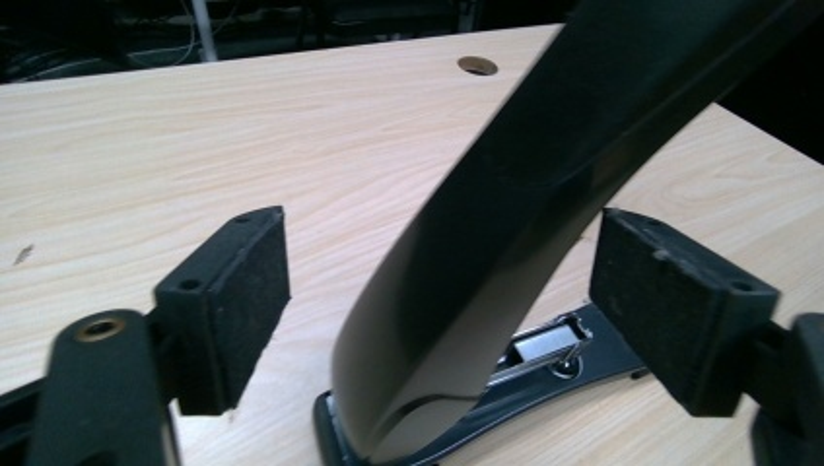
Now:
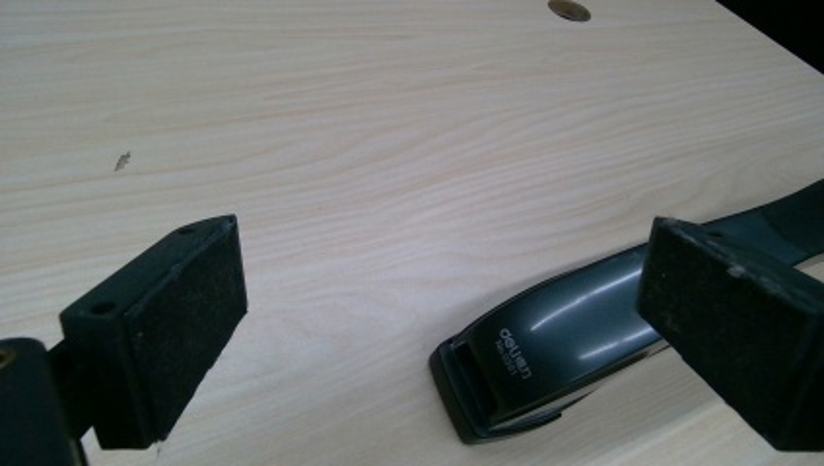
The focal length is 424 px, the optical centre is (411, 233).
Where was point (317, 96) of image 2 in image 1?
[226, 171]
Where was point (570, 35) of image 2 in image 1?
[477, 89]
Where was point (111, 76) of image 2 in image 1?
[22, 172]
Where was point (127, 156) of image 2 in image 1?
[28, 249]
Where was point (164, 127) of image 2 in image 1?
[70, 216]
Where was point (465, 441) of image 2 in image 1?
out of view
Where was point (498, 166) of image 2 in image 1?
[400, 220]
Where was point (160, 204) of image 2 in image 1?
[58, 293]
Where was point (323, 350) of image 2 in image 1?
[211, 422]
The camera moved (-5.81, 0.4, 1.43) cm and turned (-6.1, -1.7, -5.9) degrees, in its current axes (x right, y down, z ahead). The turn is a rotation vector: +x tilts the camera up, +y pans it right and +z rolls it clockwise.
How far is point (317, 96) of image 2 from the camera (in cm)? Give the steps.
In image 1: (226, 171)
Lens distortion: small
Without the rotation = (226, 171) rotated by (6.1, 1.7, 5.9) degrees = (246, 107)
Shift in x = 246 − 317 = -71 px
Pixels from centre = 246 − 411 = -165 px
Depth = (focal length × move right − pixels from centre × move ahead) / shift = (424 × (-5.81) − (-165) × 1.43) / (-71) = (-2463.44 − (-235.95)) / (-71) = -2227.49 / (-71) = 31.4 cm
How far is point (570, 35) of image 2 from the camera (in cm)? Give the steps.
In image 1: (477, 89)
Lens distortion: small
Without the rotation = (477, 89) rotated by (6.1, 1.7, 5.9) degrees = (511, 44)
Shift in x = 511 − 570 = -59 px
Pixels from centre = 511 − 411 = 100 px
Depth = (focal length × move right − pixels from centre × move ahead) / shift = (424 × (-5.81) − 100 × 1.43) / (-59) = (-2463.44 − 143) / (-59) = -2606.44 / (-59) = 44.2 cm
